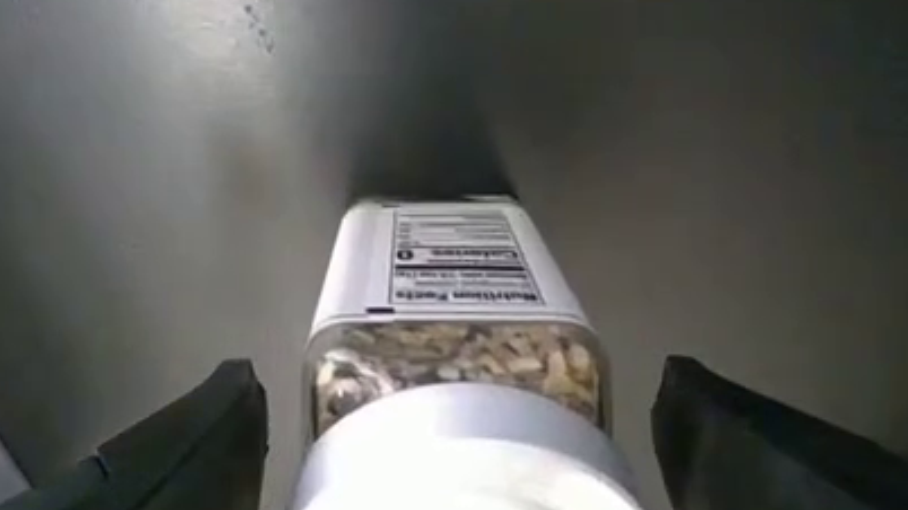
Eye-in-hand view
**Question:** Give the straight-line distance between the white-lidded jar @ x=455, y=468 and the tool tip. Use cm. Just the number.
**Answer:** 3.1

